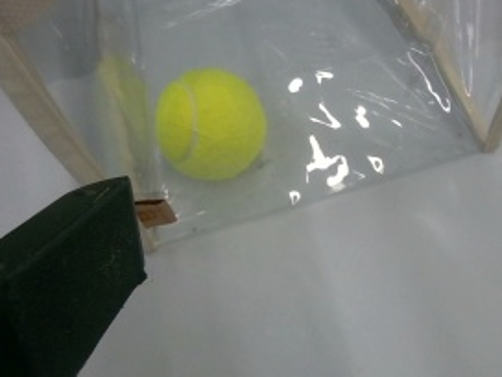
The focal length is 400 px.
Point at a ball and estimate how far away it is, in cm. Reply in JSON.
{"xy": [213, 122], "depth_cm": 22.1}
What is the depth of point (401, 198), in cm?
26.8
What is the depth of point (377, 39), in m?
0.320
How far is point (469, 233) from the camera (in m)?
0.260
